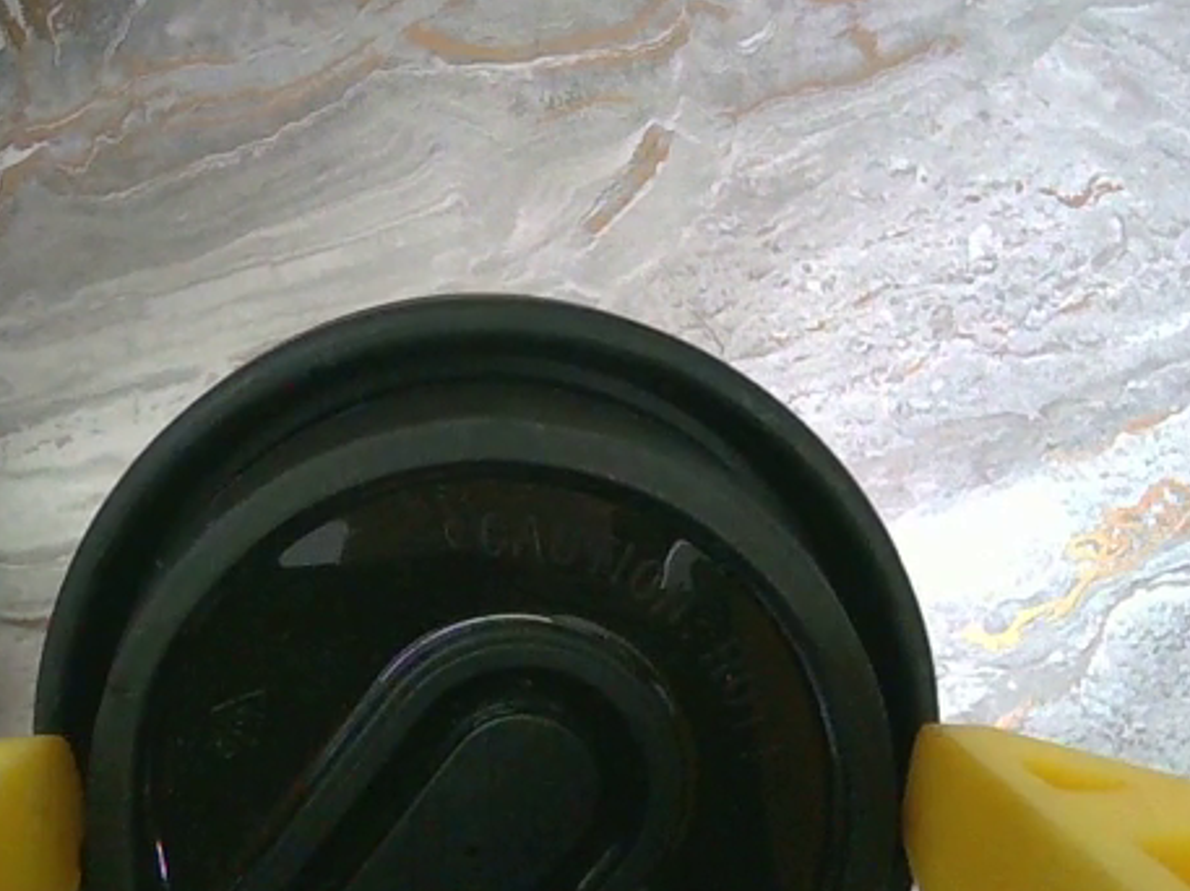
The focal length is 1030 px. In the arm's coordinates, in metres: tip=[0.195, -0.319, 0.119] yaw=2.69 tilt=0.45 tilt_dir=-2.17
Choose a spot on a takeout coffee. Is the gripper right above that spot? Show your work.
Takeout coffee: at (488, 689)
Going straight down, the gripper lands at: (488, 789)
Error right in the picture ≈ 0.000 m
Error up in the picture ≈ 0.010 m
Picture right, in the arm's axes = (cos(yaw), sin(yaw)) = (cos(2.69), sin(2.69)) = (-0.900, 0.436)
Picture up, in the arm's axes = (-sin(yaw), cos(yaw)) = (-0.436, -0.900)
Move = error right × picture right + error up × picture up = 0.000 × (-0.900, 0.436) + 0.010 × (-0.436, -0.900) = (-0.004, -0.009) m
Goal = tip + move = (0.195, -0.319) + (-0.004, -0.009) = (0.191, -0.328) m
Length of the move = √((-0.004)² + (-0.009)²) = 0.010 m
Lined up (within 0.02 m)? 0.010 < 0.02, so yes
